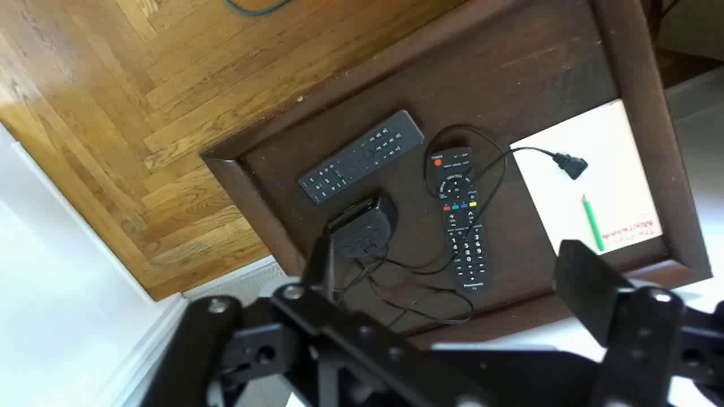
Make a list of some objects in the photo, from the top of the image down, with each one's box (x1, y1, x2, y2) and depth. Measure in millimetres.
1. white paper notepad: [511, 100, 662, 254], 495 mm
2. black remote control: [298, 110, 424, 204], 484 mm
3. black remote control: [428, 147, 489, 292], 496 mm
4. black power adapter: [327, 193, 398, 258], 532 mm

